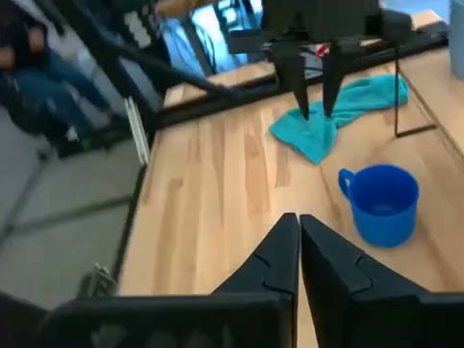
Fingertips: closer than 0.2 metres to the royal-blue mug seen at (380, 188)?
no
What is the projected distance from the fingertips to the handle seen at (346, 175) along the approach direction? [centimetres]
32.4
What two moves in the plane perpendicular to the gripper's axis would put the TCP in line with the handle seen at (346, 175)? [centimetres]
9.1 to the right, 10.6 down
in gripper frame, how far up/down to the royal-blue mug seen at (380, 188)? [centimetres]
12.5 down
